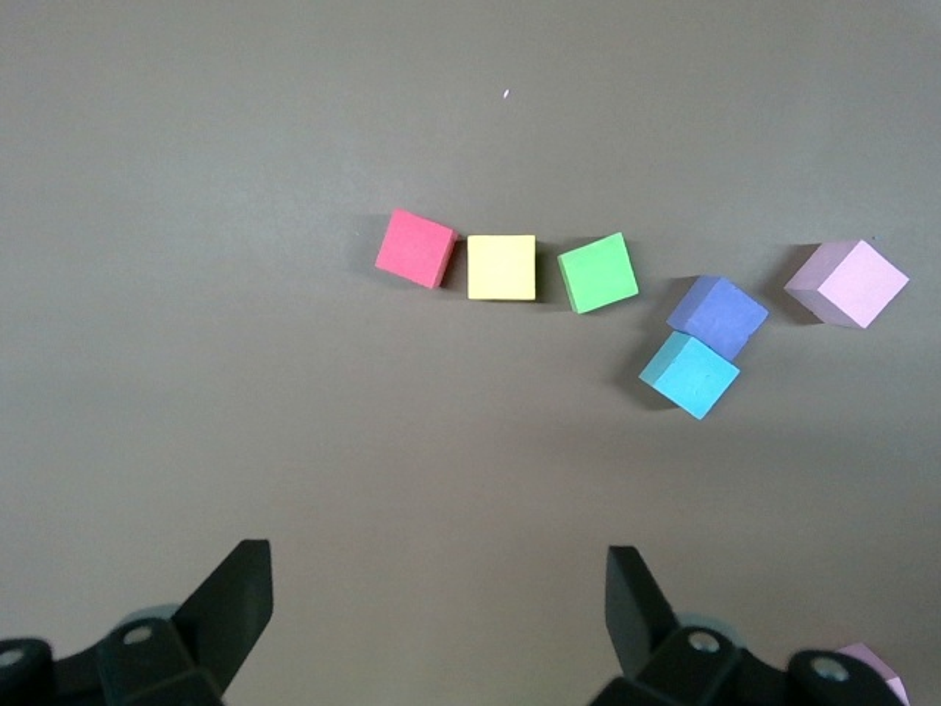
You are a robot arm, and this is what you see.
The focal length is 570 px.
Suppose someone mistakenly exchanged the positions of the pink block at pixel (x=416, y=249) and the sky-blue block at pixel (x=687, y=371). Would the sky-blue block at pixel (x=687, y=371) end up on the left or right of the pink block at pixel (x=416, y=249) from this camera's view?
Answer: left
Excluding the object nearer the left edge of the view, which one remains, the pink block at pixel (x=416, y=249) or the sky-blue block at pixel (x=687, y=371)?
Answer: the sky-blue block
